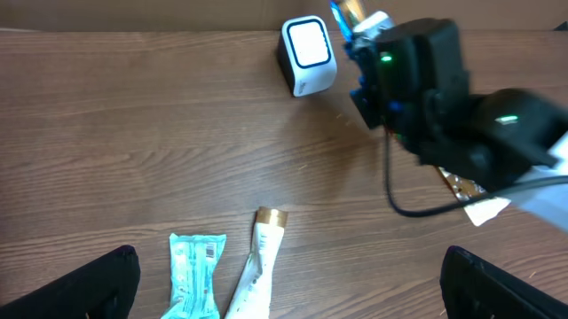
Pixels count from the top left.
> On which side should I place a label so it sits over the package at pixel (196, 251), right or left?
left
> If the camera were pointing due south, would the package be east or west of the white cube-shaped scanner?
east
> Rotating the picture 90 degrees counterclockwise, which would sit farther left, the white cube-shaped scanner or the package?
the white cube-shaped scanner
